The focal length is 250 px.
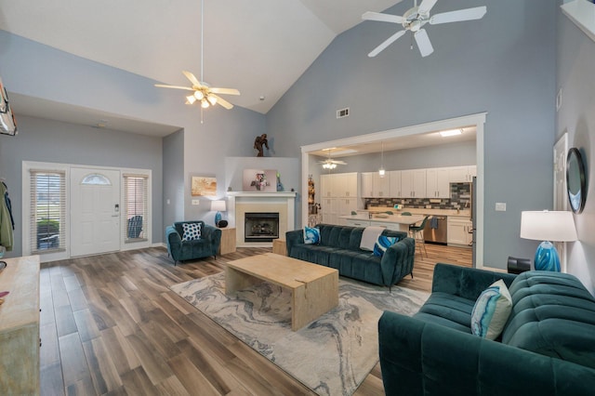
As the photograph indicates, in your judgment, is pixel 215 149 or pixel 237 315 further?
pixel 215 149

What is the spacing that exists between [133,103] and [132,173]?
1.96m

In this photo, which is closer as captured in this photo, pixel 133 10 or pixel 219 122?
pixel 133 10

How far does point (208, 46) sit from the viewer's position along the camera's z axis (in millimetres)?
5004

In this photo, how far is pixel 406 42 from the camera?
4.55 metres

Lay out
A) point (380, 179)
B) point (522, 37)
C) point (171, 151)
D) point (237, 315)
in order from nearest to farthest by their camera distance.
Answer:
point (237, 315) → point (522, 37) → point (171, 151) → point (380, 179)

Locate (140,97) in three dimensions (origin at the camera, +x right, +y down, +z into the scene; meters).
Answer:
(-3.29, -2.12, 5.24)

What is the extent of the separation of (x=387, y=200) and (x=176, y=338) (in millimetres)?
7445

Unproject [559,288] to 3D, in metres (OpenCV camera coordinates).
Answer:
(1.56, 0.54, 1.49)

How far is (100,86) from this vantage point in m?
4.74

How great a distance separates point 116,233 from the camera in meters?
6.09

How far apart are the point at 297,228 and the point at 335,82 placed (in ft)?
12.4

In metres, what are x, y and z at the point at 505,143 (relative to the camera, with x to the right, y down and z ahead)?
(3.06, -0.80, 3.67)

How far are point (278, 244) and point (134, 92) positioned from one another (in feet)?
14.2

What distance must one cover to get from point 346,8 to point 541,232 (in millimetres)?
4973

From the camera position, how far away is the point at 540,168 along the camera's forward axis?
3.44m

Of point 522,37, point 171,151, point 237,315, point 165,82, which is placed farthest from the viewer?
point 171,151

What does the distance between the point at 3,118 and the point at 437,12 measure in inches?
248

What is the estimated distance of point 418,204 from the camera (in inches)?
307

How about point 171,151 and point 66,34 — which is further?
point 171,151

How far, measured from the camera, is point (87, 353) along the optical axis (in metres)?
2.24

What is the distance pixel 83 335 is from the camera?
2.53 meters

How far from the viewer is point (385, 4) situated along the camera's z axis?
4719 millimetres
